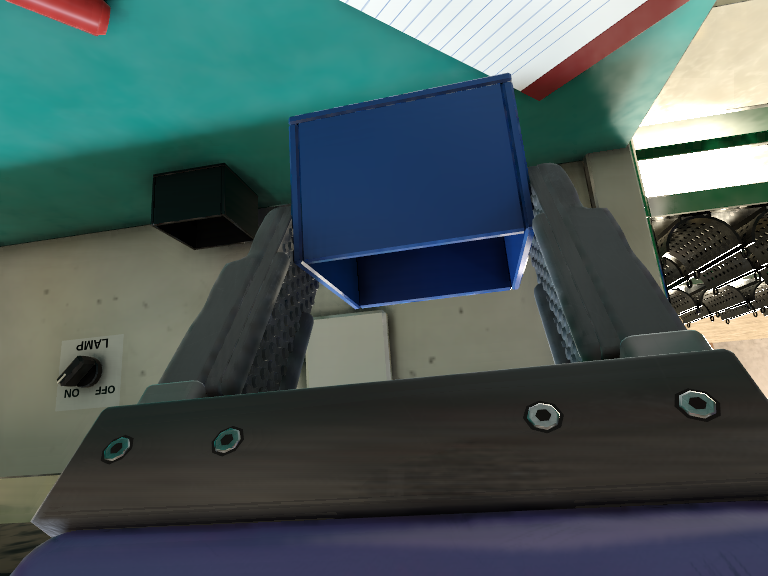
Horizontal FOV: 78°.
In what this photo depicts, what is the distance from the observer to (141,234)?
526 mm

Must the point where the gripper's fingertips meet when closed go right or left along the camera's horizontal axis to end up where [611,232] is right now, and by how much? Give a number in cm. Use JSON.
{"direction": "right", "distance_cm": 4.0}

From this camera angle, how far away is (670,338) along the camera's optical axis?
75mm

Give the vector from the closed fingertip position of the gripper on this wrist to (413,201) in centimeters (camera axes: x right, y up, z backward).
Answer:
(-0.1, 0.5, 1.6)

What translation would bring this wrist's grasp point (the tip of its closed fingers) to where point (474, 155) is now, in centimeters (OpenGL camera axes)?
(1.6, 1.8, 1.7)

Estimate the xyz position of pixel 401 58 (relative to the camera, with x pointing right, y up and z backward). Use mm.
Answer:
(12, 151, -310)

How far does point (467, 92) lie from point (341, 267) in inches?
3.03

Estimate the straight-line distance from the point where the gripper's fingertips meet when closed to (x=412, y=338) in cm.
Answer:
30.3

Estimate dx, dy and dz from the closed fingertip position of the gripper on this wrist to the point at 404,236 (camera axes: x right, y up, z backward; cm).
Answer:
(-0.4, -0.6, 1.8)

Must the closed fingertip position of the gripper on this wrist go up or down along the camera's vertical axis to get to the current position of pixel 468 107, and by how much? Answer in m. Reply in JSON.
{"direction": "up", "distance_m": 0.033}

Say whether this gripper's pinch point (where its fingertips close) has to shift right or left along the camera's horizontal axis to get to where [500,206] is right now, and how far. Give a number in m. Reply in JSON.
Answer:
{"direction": "right", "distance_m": 0.023}

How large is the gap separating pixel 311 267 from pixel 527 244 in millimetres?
65

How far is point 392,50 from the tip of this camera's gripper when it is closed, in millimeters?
201

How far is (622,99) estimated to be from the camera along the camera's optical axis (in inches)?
14.65

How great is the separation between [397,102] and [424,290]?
0.261ft

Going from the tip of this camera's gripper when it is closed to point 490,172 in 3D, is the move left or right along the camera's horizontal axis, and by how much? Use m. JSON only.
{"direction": "right", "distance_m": 0.021}

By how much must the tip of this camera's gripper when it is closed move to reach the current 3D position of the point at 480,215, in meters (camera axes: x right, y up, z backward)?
(0.017, 0.000, 0.021)

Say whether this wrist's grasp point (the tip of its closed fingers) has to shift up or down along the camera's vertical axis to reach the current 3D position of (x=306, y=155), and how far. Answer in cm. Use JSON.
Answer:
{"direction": "up", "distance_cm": 2.1}

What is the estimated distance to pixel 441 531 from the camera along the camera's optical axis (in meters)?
0.051

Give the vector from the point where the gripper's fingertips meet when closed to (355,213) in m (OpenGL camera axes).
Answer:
(-0.018, 0.002, 0.013)
